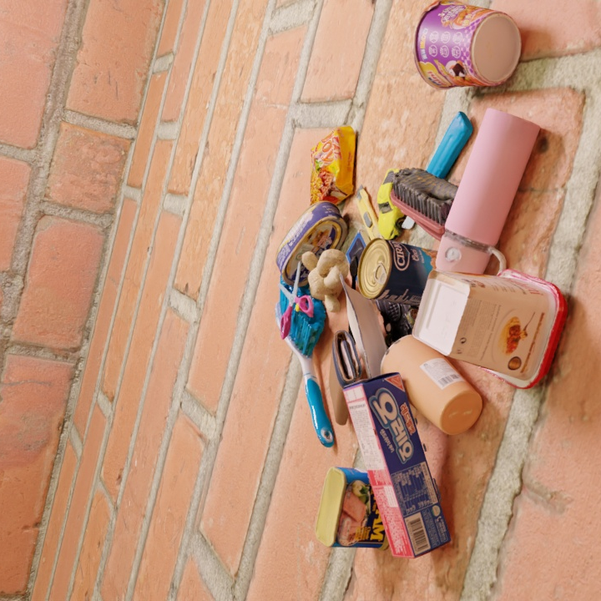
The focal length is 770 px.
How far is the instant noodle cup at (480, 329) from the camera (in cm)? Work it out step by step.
Opposite edges: (421, 297), (558, 342)
Physical size across the line of sight ≈ 15.0 cm
Size in the image = √((558 - 421)² + (342 - 297)²) = 144 px
Depth = focal length × physical size / size in the image = 770 × 15.0 / 144 = 80.2 cm
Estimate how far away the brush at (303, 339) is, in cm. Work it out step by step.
Opposite edges: (281, 276), (333, 446)
Physical size across the line of sight ≈ 28.3 cm
Size in the image = √((333 - 281)² + (446 - 276)²) = 178 px
Depth = focal length × physical size / size in the image = 770 × 28.3 / 178 = 122.4 cm
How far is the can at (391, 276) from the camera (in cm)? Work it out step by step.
Opposite edges: (358, 264), (428, 277)
Physical size across the line of sight ≈ 8.8 cm
Size in the image = √((428 - 358)² + (277 - 264)²) = 71 px
Depth = focal length × physical size / size in the image = 770 × 8.8 / 71 = 95.4 cm
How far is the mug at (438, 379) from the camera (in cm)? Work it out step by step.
Opposite edges: (393, 343), (471, 427)
Physical size across the line of sight ≈ 13.5 cm
Size in the image = √((471 - 393)² + (427 - 343)²) = 115 px
Depth = focal length × physical size / size in the image = 770 × 13.5 / 115 = 90.4 cm
